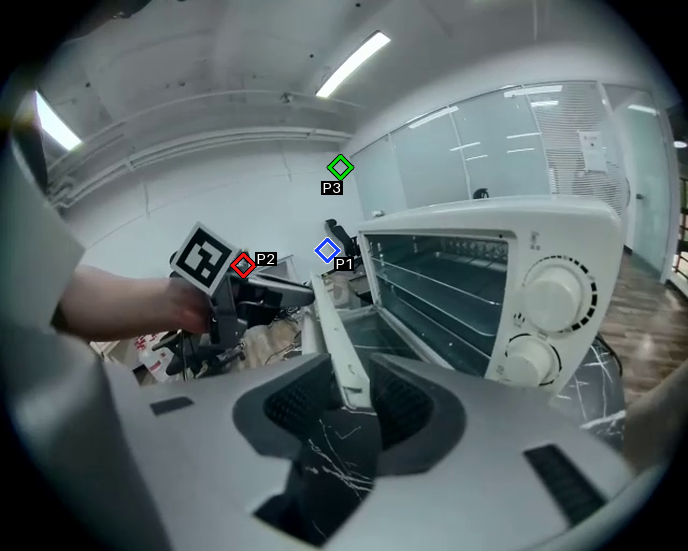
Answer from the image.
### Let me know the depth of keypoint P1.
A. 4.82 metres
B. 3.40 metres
B

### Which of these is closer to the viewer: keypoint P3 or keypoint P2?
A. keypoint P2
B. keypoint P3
A

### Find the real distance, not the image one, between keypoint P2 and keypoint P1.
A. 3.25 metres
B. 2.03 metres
A

